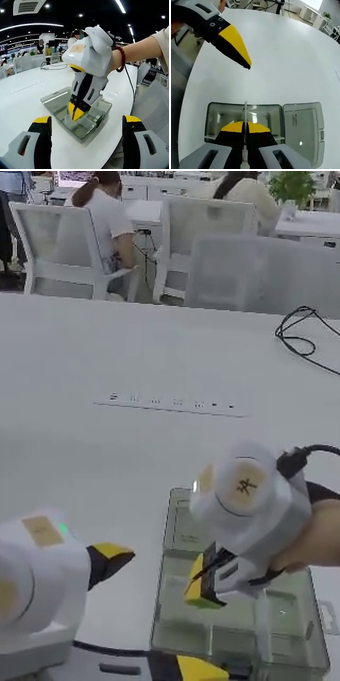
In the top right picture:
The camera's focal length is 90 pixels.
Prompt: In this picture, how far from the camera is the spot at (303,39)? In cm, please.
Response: 37.5 cm

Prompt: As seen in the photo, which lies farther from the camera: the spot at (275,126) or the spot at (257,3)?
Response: The spot at (257,3)

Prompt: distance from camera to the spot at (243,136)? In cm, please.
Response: 7.6 cm

